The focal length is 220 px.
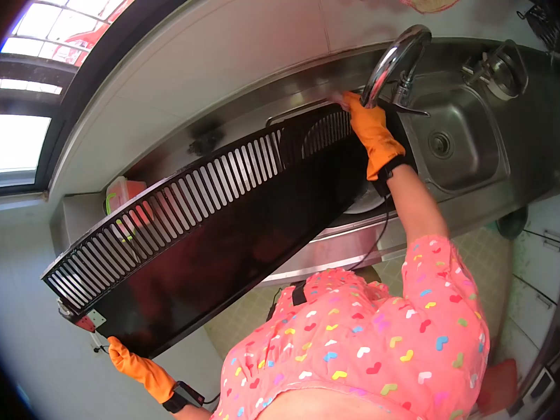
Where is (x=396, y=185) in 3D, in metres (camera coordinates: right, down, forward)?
(0.217, -0.045, 0.358)

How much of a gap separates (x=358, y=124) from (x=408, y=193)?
17.7cm

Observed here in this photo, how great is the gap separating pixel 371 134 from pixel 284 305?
42.7 centimetres

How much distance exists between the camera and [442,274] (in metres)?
0.193

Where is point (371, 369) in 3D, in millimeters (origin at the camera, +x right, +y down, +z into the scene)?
(86, 154, 150)

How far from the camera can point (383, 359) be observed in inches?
5.98

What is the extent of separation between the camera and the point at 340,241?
0.558 meters

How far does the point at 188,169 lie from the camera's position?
0.304 m

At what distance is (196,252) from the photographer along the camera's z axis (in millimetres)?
492

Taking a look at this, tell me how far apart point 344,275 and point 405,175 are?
11.76 inches

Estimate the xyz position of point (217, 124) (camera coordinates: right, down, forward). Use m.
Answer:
(-0.192, -0.256, 0.594)

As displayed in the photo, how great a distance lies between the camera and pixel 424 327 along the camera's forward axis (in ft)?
0.496

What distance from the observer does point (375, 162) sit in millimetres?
382

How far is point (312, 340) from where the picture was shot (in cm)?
22.5

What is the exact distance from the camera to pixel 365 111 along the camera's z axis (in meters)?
0.385

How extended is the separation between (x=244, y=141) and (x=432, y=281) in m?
0.347
